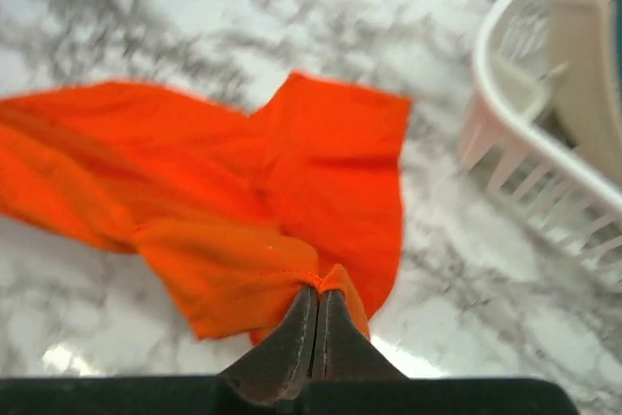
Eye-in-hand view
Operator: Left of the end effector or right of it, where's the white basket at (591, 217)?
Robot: right
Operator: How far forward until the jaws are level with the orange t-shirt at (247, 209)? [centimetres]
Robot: 25.7 centimetres
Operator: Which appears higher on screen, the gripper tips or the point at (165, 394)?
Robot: the gripper tips
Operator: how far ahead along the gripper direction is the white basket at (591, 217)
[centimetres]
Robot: 17.7 centimetres
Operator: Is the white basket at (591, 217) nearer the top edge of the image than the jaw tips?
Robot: yes
